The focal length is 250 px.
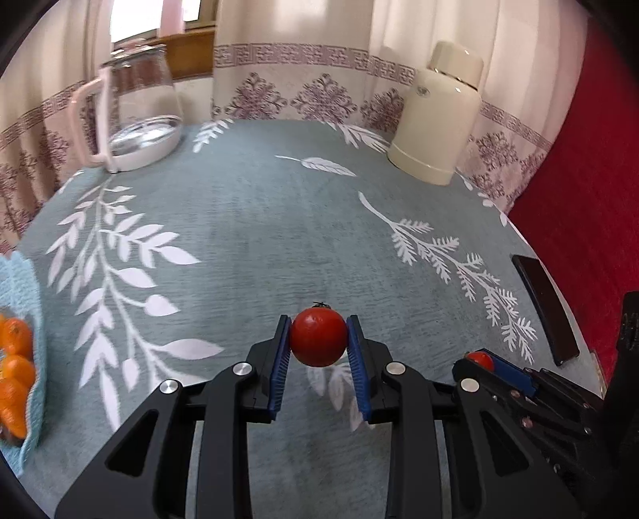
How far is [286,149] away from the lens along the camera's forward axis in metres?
0.336

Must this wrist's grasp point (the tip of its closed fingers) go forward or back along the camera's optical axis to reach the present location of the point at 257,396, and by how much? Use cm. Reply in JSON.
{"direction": "back", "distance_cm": 6.2}

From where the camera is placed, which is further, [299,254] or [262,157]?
[262,157]

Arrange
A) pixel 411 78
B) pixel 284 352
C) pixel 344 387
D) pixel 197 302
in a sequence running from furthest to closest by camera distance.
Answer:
pixel 411 78, pixel 197 302, pixel 344 387, pixel 284 352

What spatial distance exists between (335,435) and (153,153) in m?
0.405

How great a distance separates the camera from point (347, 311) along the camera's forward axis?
17.9 centimetres

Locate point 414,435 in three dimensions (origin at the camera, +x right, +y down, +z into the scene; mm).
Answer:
(25, 45, 48)

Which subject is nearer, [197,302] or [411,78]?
[197,302]

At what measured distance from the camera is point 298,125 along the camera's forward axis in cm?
42.0

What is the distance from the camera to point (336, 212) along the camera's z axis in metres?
0.253

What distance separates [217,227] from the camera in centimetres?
21.5

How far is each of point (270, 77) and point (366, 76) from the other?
207 mm

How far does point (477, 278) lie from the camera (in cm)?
22.3

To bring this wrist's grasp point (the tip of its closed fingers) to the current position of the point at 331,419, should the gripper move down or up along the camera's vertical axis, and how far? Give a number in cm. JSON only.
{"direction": "down", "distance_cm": 5.9}

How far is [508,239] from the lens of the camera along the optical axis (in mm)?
290

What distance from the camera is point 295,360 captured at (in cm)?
14.8

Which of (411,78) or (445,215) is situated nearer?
(445,215)

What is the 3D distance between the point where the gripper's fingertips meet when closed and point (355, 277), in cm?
8.0

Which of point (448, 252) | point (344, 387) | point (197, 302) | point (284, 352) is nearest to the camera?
point (284, 352)

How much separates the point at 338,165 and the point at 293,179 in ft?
0.270

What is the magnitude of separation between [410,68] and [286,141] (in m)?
0.384

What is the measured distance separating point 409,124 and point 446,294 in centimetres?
28.0

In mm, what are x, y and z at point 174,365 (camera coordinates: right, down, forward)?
(-91, 66, 129)

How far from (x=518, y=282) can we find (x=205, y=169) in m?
0.427

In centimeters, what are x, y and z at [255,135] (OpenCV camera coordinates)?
(-10.4, -21.0, 36.4)

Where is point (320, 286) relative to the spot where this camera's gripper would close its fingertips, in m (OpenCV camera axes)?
(0.003, -0.016, 0.060)

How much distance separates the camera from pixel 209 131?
0.367 metres
